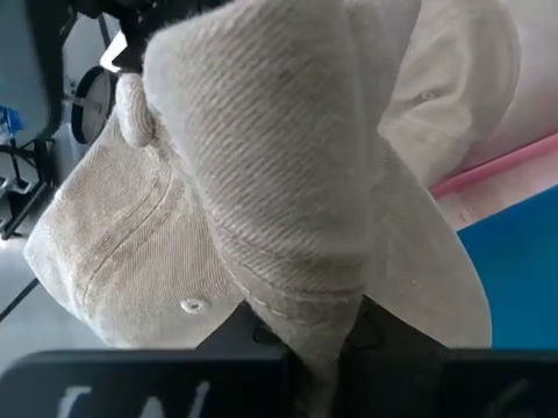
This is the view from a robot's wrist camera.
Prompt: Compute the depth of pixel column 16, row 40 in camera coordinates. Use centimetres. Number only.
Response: 10.5

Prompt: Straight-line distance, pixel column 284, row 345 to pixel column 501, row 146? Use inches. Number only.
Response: 10.1

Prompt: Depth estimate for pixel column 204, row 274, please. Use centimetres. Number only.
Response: 12.0

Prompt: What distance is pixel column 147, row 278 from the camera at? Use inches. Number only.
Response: 4.9

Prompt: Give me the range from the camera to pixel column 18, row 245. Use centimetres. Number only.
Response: 316.8

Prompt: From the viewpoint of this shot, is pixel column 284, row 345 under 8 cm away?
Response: yes

